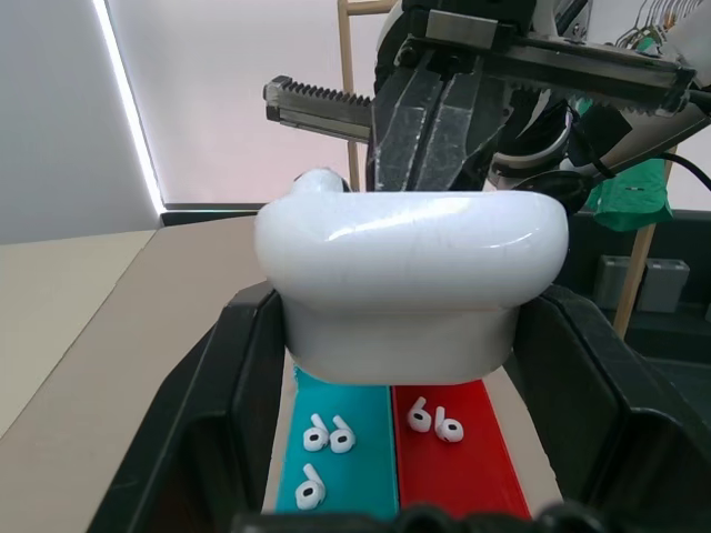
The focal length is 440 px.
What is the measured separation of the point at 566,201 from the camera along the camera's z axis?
31.5cm

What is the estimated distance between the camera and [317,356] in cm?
9.2

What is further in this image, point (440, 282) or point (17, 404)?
point (17, 404)

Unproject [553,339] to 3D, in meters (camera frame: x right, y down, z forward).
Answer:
(0.035, 0.012, 0.076)

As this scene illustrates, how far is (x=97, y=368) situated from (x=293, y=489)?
240mm

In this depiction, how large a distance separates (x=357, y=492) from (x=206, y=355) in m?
0.223

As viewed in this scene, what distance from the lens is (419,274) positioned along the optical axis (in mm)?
70

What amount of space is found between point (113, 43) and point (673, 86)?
4.302 ft

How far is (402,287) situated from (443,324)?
0.058ft

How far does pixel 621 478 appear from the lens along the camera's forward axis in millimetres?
64

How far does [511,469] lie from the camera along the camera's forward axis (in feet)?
0.859

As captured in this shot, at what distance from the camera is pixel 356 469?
27.1 cm

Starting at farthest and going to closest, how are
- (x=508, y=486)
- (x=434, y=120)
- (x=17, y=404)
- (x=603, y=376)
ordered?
1. (x=17, y=404)
2. (x=508, y=486)
3. (x=434, y=120)
4. (x=603, y=376)

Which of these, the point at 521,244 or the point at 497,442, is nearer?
the point at 521,244

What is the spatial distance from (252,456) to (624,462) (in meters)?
0.056

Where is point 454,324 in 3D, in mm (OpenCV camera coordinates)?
(19, 11, 85)

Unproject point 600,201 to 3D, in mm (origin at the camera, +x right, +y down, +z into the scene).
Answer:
(519, -147, 920)

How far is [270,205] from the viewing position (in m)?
0.077

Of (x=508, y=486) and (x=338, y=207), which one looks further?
(x=508, y=486)

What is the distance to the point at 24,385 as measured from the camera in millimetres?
376

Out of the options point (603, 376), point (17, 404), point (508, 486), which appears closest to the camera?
point (603, 376)

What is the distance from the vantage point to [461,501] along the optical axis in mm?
248

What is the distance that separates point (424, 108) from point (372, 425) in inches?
9.74
